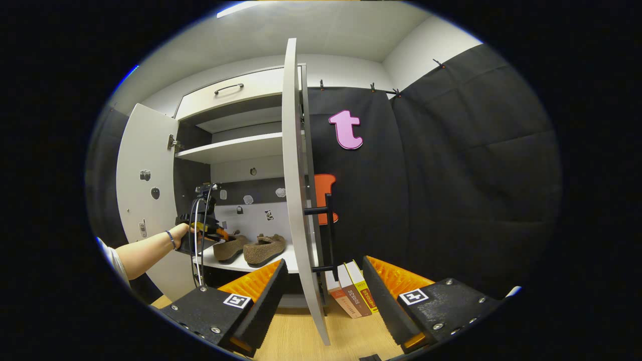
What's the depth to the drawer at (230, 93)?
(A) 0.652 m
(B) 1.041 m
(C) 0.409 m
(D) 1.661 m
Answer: (C)
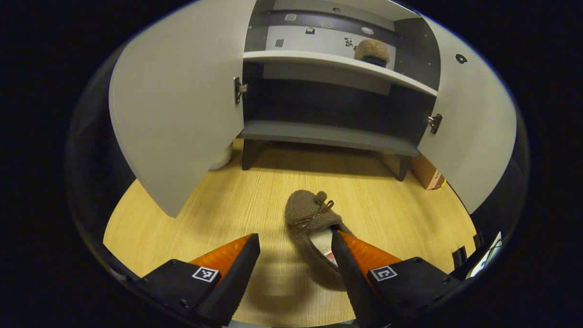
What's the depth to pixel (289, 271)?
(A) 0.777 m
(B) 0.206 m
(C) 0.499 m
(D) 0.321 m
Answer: (B)
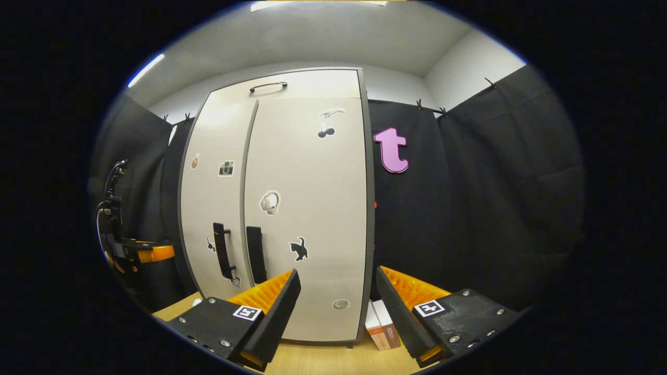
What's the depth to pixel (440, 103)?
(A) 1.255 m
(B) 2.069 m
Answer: (A)
